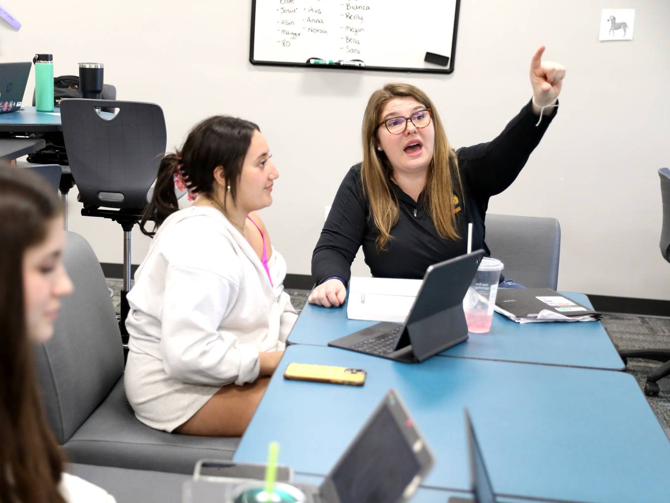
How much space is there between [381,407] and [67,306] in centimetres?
95

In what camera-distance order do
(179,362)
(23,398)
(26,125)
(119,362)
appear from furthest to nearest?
(26,125), (119,362), (179,362), (23,398)

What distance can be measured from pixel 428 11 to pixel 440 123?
1.76 metres

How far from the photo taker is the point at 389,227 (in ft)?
7.11

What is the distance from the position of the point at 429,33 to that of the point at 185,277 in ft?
8.75

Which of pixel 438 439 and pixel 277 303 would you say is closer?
pixel 438 439

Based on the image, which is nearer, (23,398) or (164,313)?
(23,398)

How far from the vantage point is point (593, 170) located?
12.9ft

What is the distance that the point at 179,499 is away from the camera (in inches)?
53.3

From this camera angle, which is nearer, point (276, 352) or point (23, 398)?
point (23, 398)

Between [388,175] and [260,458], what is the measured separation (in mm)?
1323

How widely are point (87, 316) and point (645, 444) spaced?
1171 mm

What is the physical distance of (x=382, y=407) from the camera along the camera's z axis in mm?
844

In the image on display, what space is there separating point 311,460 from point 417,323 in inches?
18.8

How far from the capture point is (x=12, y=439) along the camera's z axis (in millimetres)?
772

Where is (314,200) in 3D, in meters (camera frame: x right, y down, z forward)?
(-0.12, -0.29, 4.11)

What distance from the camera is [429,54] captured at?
12.6 ft

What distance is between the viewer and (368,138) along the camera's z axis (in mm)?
2276

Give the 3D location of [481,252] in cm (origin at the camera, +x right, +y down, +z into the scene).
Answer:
(30, 0, 149)

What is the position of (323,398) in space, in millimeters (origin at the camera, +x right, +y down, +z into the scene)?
(-20, 259, 1289)

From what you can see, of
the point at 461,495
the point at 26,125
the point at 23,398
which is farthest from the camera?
the point at 26,125

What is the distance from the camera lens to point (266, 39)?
12.8 feet

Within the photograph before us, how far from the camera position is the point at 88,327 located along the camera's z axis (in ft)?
5.39
